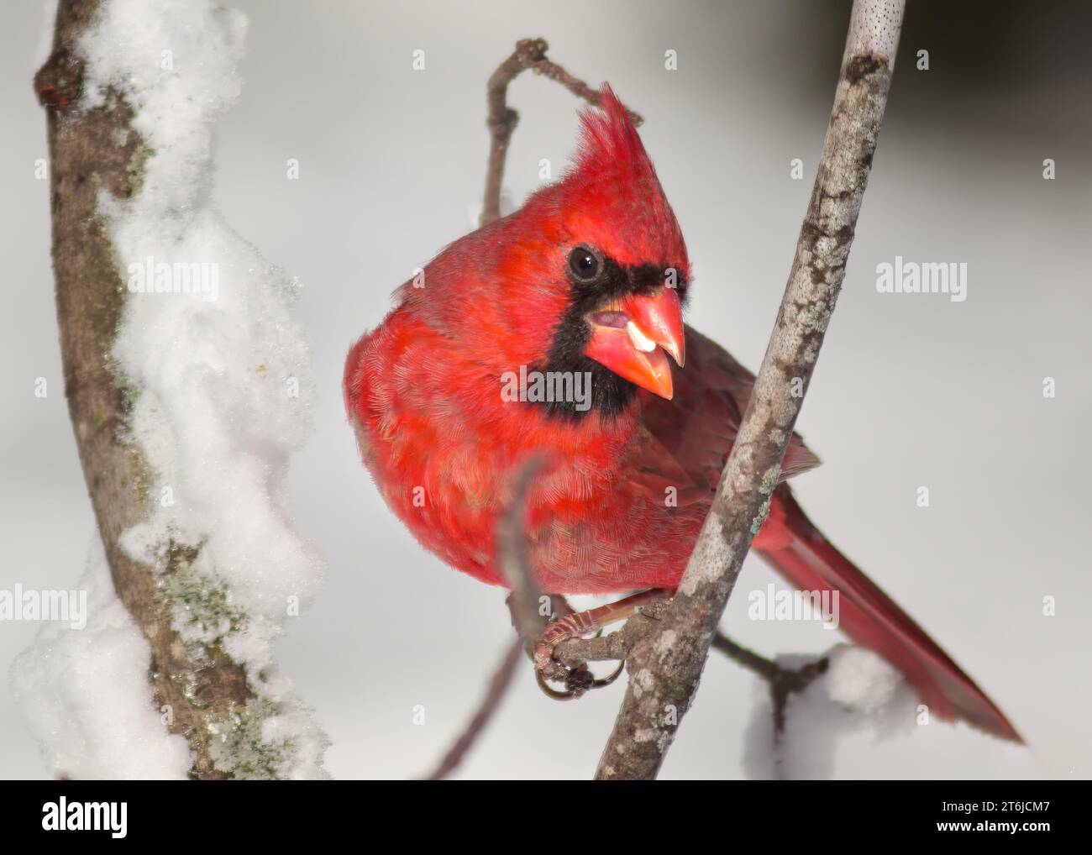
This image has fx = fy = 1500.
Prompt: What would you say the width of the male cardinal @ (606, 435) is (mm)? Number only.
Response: 82

